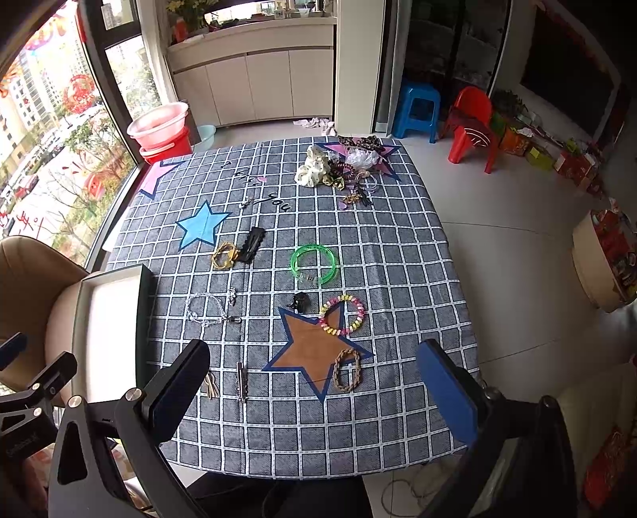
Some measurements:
The distance from the camera to the spot at x=499, y=268 exceeds that to the brown star @ x=311, y=351 by 0.681 m.
The tray @ x=108, y=335 sits 0.355 m from the camera.
As far as I can tell, the slim metal clip @ x=240, y=381 is 0.329 m from the camera.
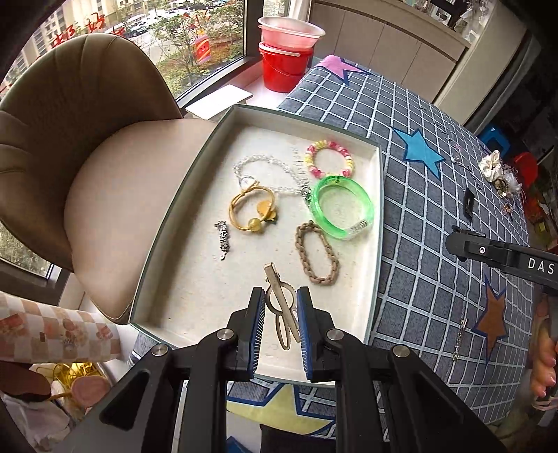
The distance from the camera to the spot at x=373, y=151 exceeds that to the tray @ x=167, y=244 by 0.069 m.
The clip @ x=281, y=307 sits 0.126 m from the camera.
As far as I can tell, the spot at x=257, y=196 is 0.236 m from the camera.
